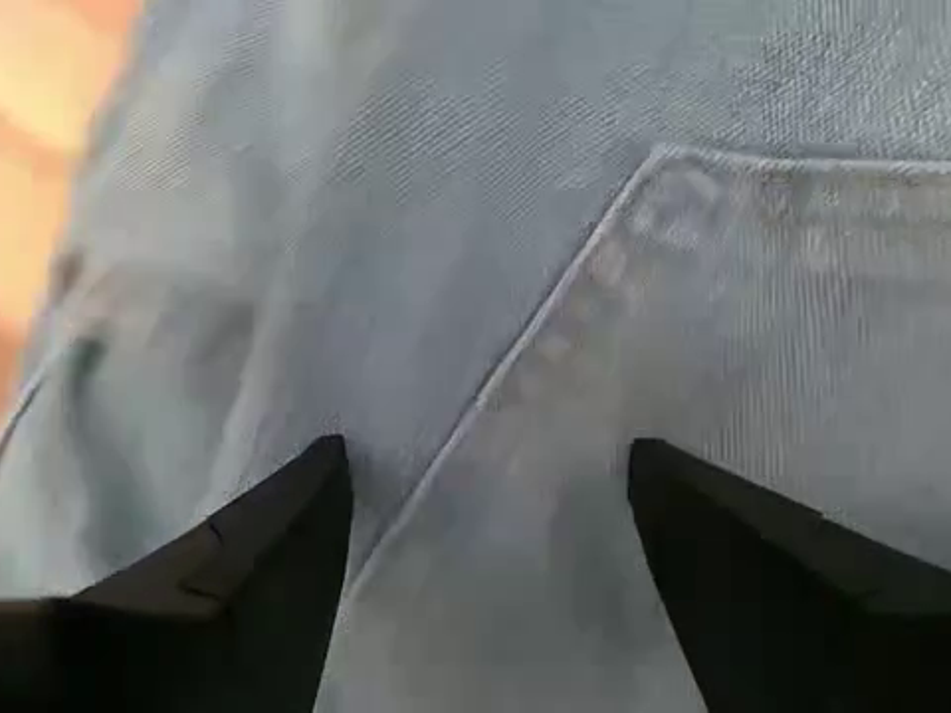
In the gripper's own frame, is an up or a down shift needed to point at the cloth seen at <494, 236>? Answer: Up.
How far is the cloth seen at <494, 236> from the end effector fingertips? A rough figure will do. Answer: 4 cm.
